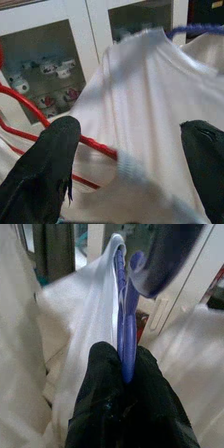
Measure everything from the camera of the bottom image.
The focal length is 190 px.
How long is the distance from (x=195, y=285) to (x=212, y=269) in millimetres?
59

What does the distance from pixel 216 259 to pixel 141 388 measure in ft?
1.757

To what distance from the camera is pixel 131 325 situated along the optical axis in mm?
73

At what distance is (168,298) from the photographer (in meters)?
0.613

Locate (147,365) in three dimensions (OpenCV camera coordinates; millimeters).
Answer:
(13, 11, 72)

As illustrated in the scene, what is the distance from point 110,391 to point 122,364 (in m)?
0.016

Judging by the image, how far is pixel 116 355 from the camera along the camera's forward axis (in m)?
0.077

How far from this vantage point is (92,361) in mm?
74

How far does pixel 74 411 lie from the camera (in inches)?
2.41

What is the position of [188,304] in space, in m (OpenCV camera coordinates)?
(0.233, -0.097, 0.579)

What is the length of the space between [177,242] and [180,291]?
567 mm

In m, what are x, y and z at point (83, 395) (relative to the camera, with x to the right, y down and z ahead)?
(-0.010, 0.020, 0.063)

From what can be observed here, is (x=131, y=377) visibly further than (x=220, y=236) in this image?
No

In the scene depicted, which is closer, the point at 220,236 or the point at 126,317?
the point at 126,317

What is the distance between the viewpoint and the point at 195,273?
1.740 ft

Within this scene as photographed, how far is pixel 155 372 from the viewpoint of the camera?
69 mm

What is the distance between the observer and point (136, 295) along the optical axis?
6.8 cm

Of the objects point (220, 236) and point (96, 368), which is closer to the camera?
point (96, 368)

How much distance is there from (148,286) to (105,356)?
3.1cm

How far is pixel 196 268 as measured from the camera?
0.523 meters

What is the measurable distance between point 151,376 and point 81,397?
25mm
